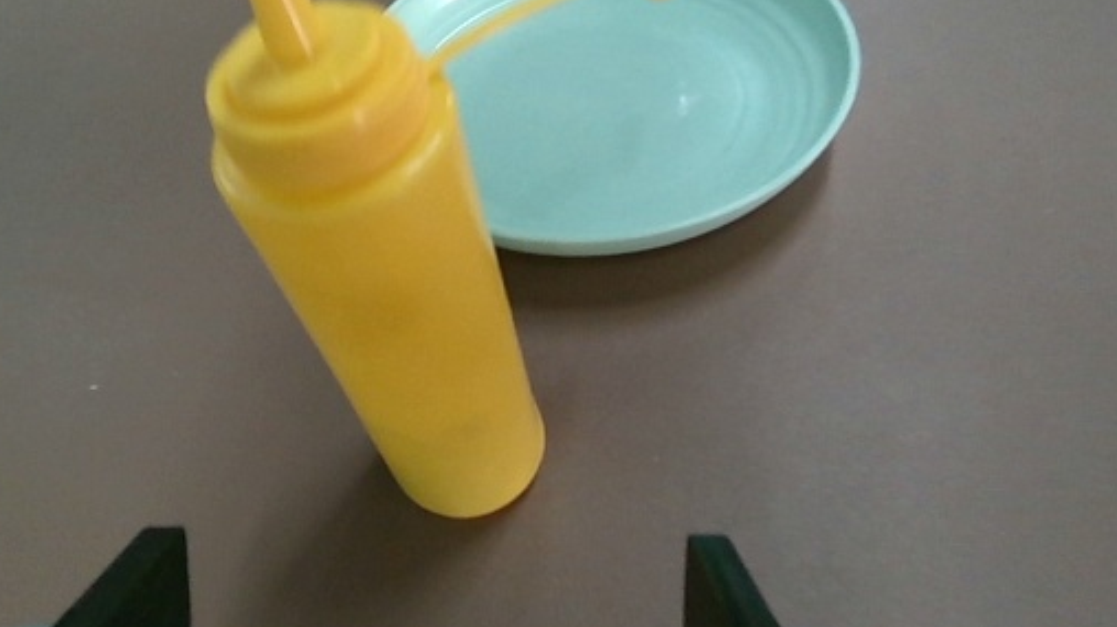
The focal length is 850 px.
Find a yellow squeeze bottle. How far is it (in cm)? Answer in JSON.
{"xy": [341, 166], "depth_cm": 13.7}
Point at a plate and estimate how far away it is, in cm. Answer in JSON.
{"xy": [634, 122], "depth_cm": 33.3}
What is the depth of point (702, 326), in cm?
27.3
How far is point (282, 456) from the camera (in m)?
0.265
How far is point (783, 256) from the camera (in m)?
0.287
